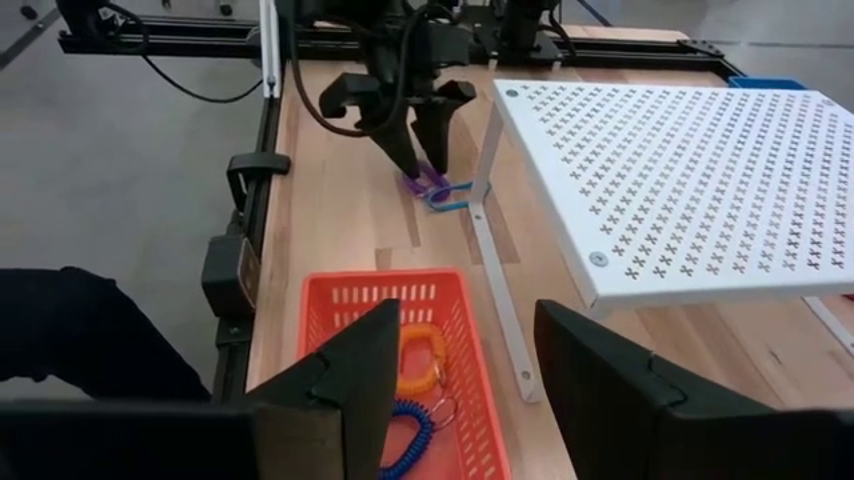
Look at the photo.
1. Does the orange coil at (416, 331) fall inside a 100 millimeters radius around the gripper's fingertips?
no
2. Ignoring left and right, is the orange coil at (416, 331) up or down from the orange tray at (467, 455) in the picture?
up
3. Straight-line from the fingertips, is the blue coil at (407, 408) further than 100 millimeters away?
yes
